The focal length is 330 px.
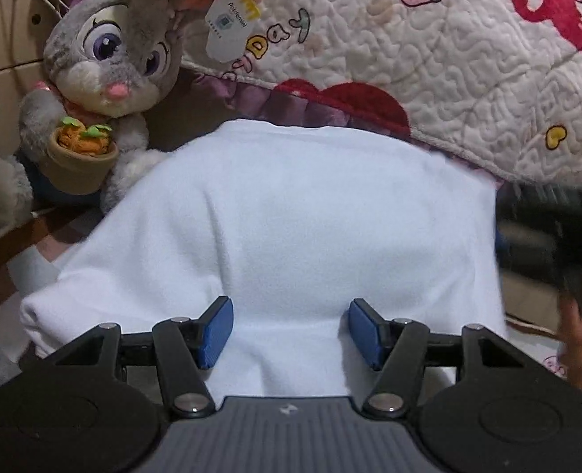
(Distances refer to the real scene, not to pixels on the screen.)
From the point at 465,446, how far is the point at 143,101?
45.2 centimetres

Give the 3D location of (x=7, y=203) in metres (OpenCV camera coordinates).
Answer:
(-0.313, -0.035, 0.265)

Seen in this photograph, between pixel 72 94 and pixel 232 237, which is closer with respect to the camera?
pixel 232 237

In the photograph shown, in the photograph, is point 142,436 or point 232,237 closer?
point 142,436

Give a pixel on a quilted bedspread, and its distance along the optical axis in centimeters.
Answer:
(460, 66), 35.0 centimeters

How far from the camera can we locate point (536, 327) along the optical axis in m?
0.477

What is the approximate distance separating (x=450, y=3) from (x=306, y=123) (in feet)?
0.892

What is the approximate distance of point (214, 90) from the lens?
46.3 centimetres

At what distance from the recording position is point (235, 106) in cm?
46.3

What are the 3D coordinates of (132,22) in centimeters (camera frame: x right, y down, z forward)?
(-19.3, -26.0, 30.6)

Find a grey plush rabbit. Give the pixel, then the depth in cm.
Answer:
(105, 70), 30.8 cm

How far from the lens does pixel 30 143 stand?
29.3cm

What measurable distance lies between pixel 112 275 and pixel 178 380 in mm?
88

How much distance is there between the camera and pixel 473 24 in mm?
321

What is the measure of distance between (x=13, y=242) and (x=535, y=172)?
2.285 ft

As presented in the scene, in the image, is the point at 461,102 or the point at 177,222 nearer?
the point at 177,222

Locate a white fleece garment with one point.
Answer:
(305, 230)

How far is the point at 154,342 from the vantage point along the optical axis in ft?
0.276

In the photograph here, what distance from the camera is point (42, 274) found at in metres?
0.316

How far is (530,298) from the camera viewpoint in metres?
0.467
